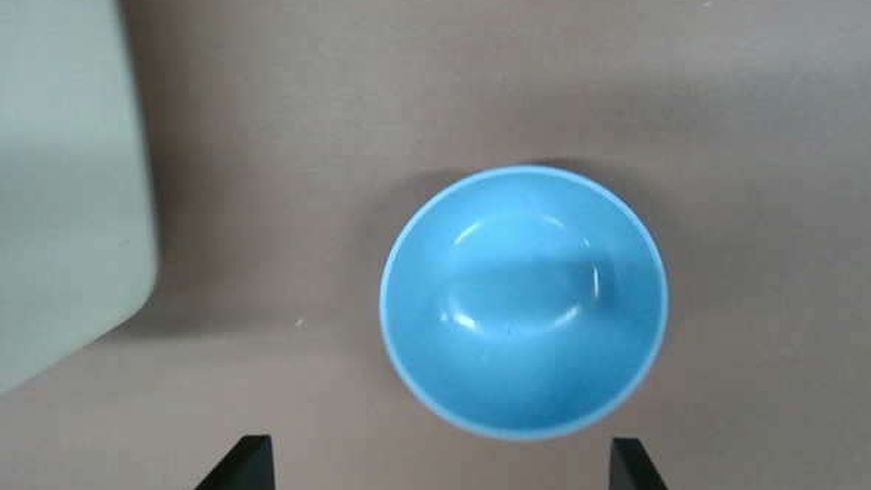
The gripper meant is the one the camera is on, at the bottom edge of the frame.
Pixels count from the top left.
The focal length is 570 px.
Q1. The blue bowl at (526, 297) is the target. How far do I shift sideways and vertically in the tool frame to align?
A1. The gripper should go 1.4 inches to the right and 1.1 inches up.

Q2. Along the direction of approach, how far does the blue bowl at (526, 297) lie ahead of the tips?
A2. Still 5.7 inches.

